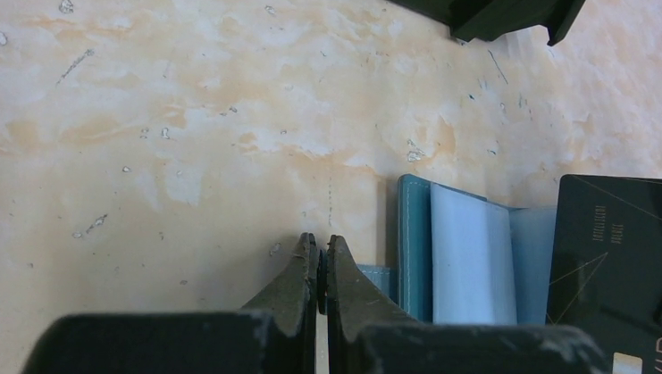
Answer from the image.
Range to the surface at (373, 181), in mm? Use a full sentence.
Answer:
From where the picture was taken, the surface at (373, 181) is about 177 mm away.
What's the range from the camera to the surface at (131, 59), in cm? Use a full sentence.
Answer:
The surface at (131, 59) sits 14.1 cm from the camera.
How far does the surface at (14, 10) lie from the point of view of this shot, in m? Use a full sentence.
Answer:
Along the camera's viewing axis, the surface at (14, 10) is 0.128 m out.
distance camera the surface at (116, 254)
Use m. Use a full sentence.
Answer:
In camera coordinates, the surface at (116, 254) has a depth of 0.123 m.
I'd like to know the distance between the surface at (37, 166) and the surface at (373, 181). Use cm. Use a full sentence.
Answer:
The surface at (37, 166) and the surface at (373, 181) are 12.7 cm apart.
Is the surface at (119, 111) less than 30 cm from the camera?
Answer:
Yes
